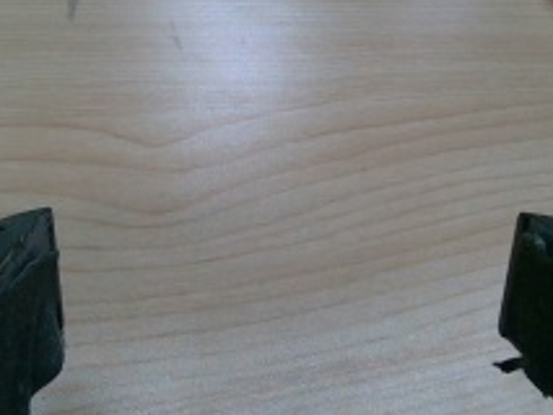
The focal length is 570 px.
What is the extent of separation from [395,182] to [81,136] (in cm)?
9.0

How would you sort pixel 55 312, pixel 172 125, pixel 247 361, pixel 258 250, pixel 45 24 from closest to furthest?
pixel 55 312 < pixel 247 361 < pixel 258 250 < pixel 172 125 < pixel 45 24

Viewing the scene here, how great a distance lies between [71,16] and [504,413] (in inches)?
6.97

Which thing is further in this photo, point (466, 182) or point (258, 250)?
point (466, 182)

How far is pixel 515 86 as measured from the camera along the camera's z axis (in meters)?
0.209

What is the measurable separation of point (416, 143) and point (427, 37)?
63 millimetres

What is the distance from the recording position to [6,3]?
191 mm

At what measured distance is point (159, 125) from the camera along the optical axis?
0.538 feet

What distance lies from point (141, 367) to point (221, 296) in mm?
25

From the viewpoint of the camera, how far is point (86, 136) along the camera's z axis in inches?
6.15

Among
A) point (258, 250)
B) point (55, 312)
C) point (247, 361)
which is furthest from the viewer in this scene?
point (258, 250)

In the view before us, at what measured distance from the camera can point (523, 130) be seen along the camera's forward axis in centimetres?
19.3

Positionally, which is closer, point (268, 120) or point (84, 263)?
point (84, 263)

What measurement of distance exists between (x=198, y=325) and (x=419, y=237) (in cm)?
6.5

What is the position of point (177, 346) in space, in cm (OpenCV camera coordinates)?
(-2.2, 3.0, 12.0)

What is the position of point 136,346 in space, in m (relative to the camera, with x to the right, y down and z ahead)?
(-0.030, 0.030, 0.118)

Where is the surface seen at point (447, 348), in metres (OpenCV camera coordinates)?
(0.039, 0.033, 0.132)

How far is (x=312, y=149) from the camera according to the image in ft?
0.554

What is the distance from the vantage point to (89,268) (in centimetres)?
12.8

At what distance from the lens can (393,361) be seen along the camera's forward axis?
0.128 m

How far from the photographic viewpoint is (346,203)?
157 mm

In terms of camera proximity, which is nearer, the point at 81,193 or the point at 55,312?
the point at 55,312

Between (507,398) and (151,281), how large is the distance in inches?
3.30
